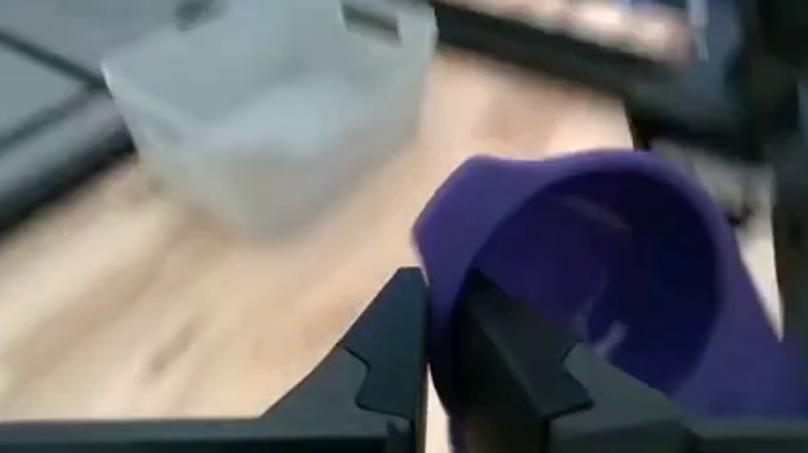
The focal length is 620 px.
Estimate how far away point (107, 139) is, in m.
0.426
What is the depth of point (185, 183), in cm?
39.4
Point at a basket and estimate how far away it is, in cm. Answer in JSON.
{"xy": [271, 107], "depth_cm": 47.2}
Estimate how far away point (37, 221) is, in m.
0.389
